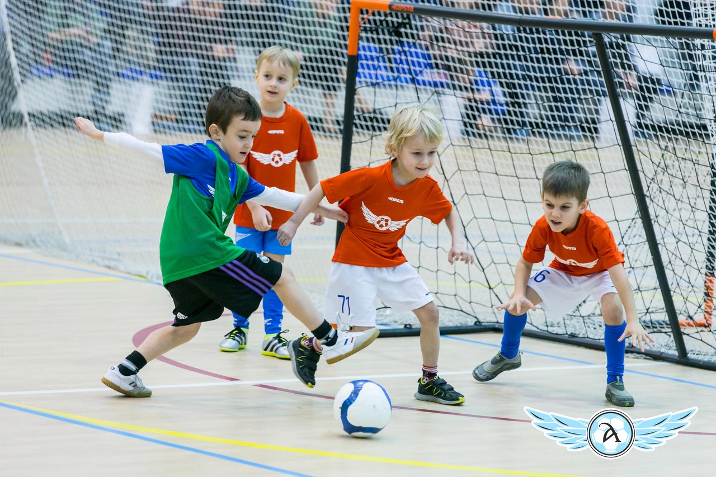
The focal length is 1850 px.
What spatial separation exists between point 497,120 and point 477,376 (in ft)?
21.4

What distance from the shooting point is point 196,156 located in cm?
704

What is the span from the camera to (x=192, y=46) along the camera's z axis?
18891 mm

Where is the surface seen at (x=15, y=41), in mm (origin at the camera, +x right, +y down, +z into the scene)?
(-3028, -1745, 16344)

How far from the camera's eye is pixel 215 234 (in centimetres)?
704

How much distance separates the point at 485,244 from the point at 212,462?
10.5 metres

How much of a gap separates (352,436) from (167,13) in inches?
484

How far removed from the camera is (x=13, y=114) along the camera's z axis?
52.9 ft

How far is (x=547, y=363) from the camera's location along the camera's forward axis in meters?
9.23

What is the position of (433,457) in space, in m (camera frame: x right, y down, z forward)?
(0.25, 0.71, 6.02)

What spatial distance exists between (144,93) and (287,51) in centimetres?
1001

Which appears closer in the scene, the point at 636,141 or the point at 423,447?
the point at 423,447

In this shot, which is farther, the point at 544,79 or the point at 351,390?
the point at 544,79

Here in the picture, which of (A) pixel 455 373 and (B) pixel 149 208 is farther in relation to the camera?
(B) pixel 149 208

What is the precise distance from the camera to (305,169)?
955 cm

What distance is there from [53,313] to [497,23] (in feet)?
10.5

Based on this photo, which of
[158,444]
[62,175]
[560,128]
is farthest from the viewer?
[62,175]

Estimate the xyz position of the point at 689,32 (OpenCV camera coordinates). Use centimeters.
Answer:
(141, -88, 787)

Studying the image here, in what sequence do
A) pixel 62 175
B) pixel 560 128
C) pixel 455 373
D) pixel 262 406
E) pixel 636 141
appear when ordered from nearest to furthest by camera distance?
pixel 262 406 → pixel 455 373 → pixel 636 141 → pixel 560 128 → pixel 62 175

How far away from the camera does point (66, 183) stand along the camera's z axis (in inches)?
734

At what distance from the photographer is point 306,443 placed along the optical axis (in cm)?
626

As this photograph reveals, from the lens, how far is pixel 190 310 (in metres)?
7.27

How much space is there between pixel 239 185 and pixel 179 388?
95cm
